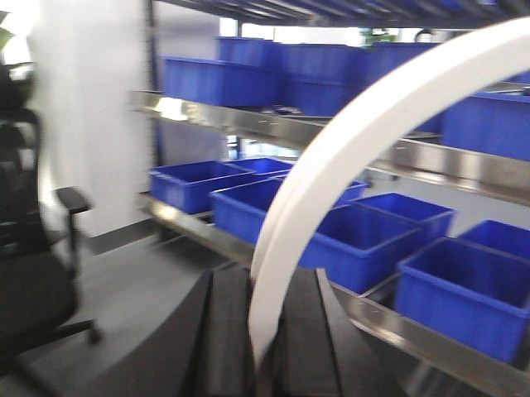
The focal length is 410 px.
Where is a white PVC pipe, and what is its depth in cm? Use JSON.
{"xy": [348, 136], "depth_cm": 8.0}
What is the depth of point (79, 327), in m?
1.634
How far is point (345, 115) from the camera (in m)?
0.088
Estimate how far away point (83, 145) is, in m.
1.959
